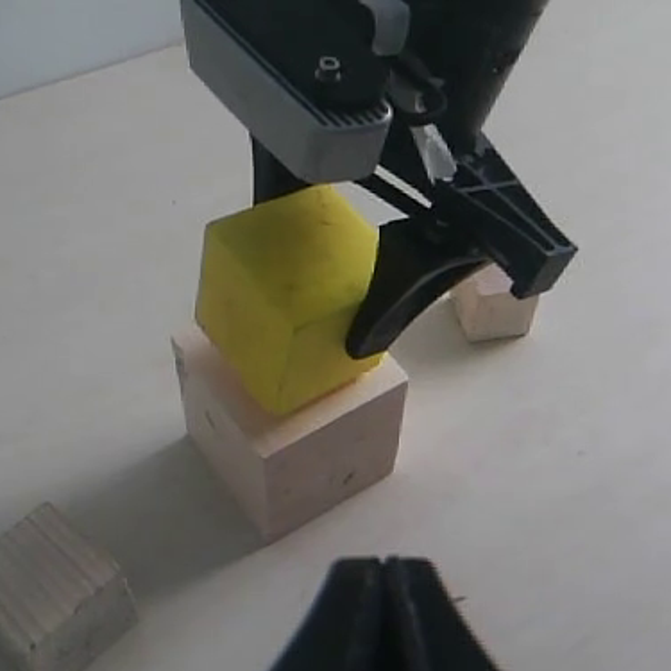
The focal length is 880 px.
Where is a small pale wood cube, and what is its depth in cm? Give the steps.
Pixel: (49, 594)
Edge pixels: (1, 536), (97, 654)
Size in the image = sqrt((97 - 1)^2 + (654 - 536)^2) = 152 px
Actual size ≈ 6.6 cm
Distance = focal length * actual size / size in the image = 880 * 6.6 / 152 = 38.2 cm
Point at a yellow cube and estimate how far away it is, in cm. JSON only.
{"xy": [287, 263], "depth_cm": 32.9}
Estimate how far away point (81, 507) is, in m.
0.435
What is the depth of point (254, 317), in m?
0.334
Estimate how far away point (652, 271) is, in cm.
56.4
